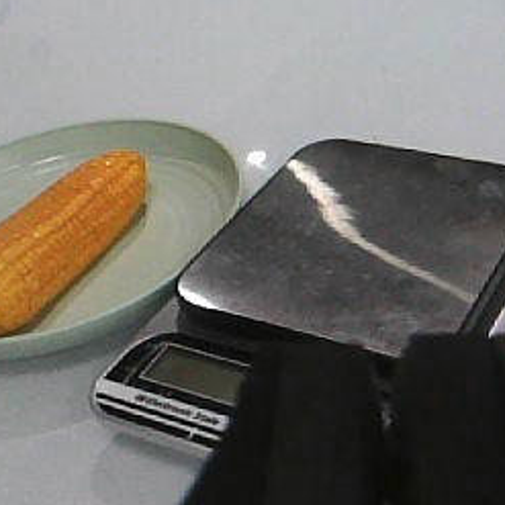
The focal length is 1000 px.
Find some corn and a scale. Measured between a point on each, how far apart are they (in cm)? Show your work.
Corn: at (15, 270), depth ≈ 47.0 cm
Scale: at (371, 246), depth ≈ 45.2 cm
Offset in the image plane ≈ 16.6 cm
Depth offset = 47.0 − 45.2 = 1.8 cm
Distance = √(offset in the image plane² + depth offset²) = √(16.6² + 1.8²) = 16.7 cm
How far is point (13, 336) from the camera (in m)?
0.48
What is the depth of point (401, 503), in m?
0.09
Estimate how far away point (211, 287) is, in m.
0.44
